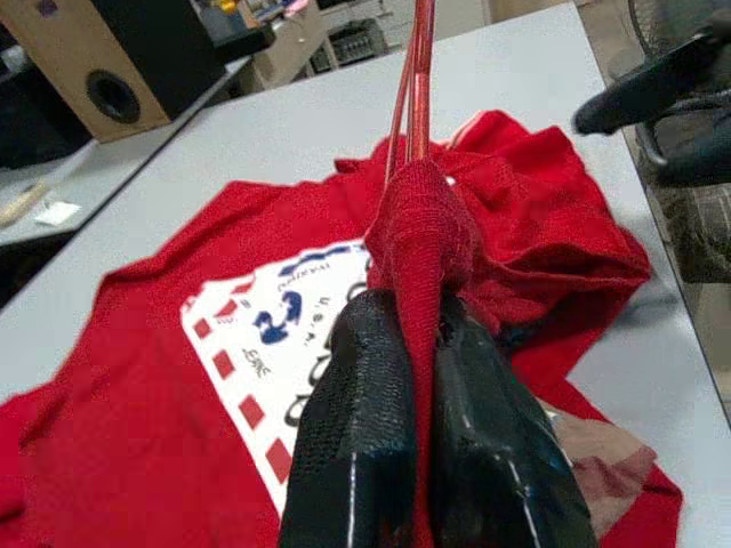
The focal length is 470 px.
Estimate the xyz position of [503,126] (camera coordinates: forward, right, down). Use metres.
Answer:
(0.455, 0.133, -0.147)

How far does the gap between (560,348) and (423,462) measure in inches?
8.72

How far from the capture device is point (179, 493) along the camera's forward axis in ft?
0.841

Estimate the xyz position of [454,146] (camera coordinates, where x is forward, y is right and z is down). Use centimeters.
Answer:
(44.5, 8.3, -12.3)

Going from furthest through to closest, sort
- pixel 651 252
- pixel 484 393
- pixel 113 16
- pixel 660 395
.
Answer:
pixel 113 16 > pixel 651 252 > pixel 660 395 > pixel 484 393

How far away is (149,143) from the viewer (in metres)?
0.889

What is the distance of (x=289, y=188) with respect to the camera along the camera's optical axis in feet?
1.641

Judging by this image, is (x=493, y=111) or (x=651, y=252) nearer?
(x=651, y=252)

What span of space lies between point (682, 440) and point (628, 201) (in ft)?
0.601

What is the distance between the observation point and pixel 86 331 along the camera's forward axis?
42.8cm

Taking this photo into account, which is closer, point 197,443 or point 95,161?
point 197,443

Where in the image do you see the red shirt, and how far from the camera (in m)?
[417,228], 0.074 m

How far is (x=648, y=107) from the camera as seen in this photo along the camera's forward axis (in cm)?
25.6

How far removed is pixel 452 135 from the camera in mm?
496

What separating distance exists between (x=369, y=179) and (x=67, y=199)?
667 mm

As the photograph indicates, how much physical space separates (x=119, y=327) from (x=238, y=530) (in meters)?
0.253

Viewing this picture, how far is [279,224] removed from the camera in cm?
42.5

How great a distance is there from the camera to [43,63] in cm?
89.2
